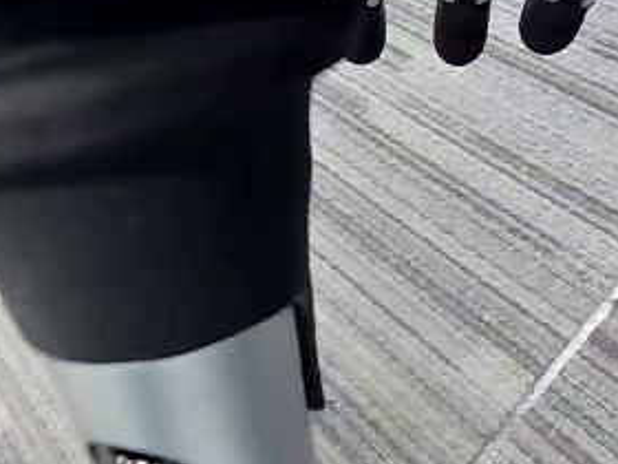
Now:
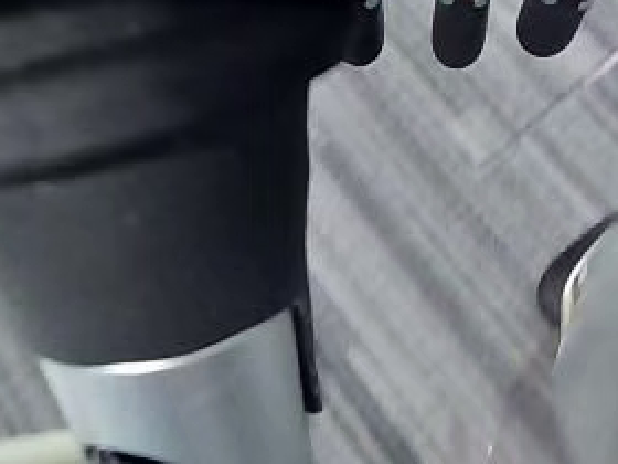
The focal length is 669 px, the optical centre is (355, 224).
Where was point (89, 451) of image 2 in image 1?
on the gripper
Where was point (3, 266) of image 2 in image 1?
on the gripper
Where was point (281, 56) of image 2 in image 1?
on the gripper
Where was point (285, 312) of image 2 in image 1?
on the gripper
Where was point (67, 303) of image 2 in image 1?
on the gripper
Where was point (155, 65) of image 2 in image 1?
on the gripper
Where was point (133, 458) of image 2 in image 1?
on the gripper
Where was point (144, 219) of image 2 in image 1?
on the gripper
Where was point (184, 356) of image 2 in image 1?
on the gripper
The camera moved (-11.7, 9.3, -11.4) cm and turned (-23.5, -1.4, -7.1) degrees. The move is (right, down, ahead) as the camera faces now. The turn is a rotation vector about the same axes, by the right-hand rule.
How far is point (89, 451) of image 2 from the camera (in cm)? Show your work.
Match in image 1: it moves with the camera, so can't triangulate
Estimated depth: about 6.8 cm
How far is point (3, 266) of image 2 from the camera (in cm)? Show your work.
Match in image 1: it moves with the camera, so can't triangulate
Estimated depth: about 5.8 cm
